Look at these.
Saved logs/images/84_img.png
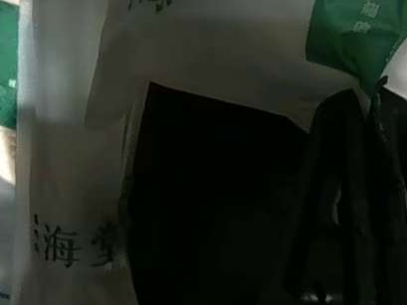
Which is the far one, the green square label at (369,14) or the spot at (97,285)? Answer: The spot at (97,285)
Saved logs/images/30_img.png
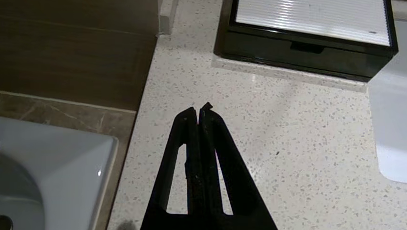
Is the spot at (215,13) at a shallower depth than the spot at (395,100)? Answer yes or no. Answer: Yes
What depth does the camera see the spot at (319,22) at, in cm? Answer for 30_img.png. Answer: 43 centimeters
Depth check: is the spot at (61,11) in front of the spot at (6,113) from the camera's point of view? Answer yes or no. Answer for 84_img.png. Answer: Yes
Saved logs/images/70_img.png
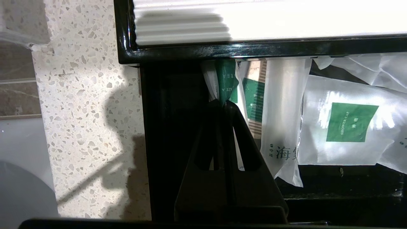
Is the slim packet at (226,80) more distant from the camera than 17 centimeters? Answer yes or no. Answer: No
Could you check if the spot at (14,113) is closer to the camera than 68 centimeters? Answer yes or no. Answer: Yes
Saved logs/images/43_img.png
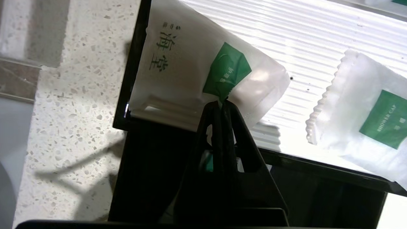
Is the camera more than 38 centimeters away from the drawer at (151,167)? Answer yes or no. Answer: No
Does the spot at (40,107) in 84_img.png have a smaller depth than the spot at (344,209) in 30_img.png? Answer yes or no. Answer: Yes
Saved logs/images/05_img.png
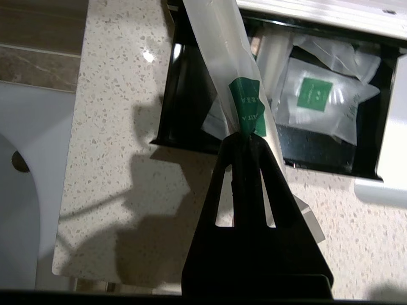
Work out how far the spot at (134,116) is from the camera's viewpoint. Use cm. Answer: 30 centimeters
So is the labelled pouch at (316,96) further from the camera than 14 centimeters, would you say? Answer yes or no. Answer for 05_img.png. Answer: Yes
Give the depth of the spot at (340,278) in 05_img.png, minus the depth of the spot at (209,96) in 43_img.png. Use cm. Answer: 17 centimeters
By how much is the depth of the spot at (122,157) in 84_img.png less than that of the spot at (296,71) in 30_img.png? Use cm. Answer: 32 centimeters
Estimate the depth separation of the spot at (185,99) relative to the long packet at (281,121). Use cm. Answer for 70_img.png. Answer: 2 centimeters
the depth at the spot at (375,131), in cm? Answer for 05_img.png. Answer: 25 centimeters
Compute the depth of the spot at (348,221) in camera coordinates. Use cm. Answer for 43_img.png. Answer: 18 centimeters
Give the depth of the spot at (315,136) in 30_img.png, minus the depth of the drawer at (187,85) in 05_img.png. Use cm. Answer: 13 centimeters
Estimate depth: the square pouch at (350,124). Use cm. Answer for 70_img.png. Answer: 15 centimeters
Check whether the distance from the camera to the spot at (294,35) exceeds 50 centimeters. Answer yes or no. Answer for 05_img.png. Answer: No
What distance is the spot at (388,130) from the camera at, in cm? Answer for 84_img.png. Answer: 11 centimeters
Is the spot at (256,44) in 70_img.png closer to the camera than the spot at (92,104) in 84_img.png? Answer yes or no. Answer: Yes
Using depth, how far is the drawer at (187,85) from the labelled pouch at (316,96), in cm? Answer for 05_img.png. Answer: 13 centimeters
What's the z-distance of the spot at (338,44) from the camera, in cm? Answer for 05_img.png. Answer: 24 centimeters
